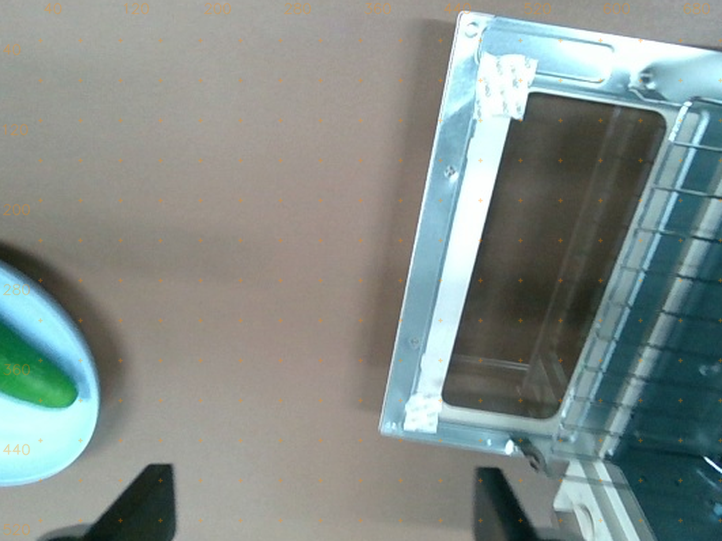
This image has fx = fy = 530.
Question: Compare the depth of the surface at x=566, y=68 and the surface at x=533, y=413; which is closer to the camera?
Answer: surface at x=566, y=68

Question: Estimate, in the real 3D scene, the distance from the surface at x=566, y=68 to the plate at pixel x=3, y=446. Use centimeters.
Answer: 51.9

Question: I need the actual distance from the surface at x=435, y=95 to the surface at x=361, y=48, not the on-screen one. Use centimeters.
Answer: 5.3

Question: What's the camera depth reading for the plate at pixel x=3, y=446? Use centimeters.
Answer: 44.7

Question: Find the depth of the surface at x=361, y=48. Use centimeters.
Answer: 31.6

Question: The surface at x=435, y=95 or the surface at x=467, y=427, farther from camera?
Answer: surface at x=467, y=427

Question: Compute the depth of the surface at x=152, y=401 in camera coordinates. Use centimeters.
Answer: 43.3

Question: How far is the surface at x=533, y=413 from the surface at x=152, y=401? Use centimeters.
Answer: 31.5

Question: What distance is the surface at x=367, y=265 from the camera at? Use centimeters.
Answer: 37.5

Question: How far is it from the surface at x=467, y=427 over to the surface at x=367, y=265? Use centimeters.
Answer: 14.1

